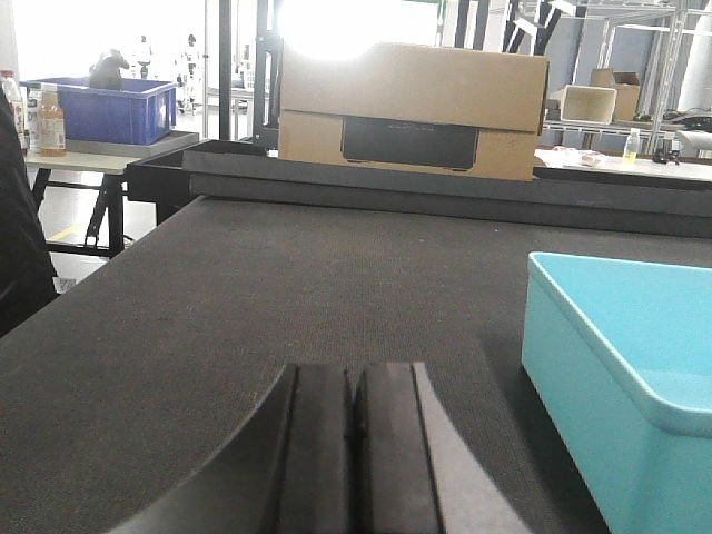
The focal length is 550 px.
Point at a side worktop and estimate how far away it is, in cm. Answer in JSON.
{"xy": [78, 159], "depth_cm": 139.6}
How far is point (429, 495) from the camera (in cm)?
7.3
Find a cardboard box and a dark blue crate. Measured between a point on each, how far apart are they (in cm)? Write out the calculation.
Cardboard box: pixel (412, 105), depth ≈ 94.6 cm
Dark blue crate: pixel (107, 111), depth ≈ 145.6 cm
Gap in the image plane ≈ 74.8 cm
Depth gap = 145.6 − 94.6 = 51.0 cm
Total distance = √(gap in the image plane² + depth gap²) = √(74.8² + 51.0²) = 90.5 cm
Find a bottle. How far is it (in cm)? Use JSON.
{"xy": [48, 116], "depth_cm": 136.8}
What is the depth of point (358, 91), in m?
0.939
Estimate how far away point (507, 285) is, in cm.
67.5
